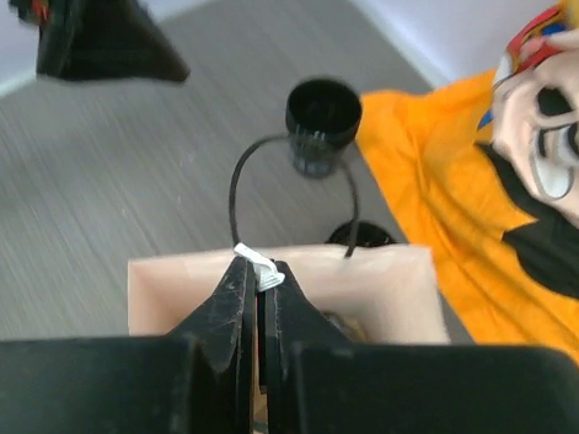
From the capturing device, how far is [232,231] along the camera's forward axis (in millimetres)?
620

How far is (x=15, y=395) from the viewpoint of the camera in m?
0.031

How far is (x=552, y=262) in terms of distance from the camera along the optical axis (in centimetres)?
48.7

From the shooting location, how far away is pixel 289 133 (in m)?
0.580

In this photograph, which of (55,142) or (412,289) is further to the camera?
(55,142)

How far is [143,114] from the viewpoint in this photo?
0.683 metres

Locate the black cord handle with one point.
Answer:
(232, 191)

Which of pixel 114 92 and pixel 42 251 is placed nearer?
pixel 42 251

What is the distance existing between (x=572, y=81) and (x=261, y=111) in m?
0.417

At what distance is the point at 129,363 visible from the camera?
3.3cm

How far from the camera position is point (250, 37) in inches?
29.64

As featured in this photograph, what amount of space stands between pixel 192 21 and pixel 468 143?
1.594 ft

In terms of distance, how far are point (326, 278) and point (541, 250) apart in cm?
24.1

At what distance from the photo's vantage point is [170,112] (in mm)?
687

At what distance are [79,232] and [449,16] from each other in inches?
23.34

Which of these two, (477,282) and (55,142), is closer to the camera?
(477,282)

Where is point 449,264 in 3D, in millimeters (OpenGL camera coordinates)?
(201, -60, -615)

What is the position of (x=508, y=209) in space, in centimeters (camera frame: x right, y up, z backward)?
(22.0, 0.8, -49.0)
